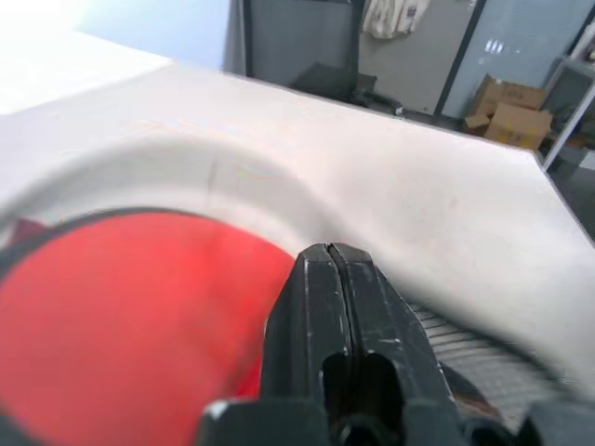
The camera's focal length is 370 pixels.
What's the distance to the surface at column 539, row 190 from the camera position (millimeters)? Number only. 430
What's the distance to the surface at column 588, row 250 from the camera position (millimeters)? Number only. 340
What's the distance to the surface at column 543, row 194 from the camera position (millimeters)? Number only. 420
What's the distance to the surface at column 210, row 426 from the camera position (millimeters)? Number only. 48
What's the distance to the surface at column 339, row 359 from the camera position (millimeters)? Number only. 60
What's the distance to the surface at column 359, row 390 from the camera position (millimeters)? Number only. 64
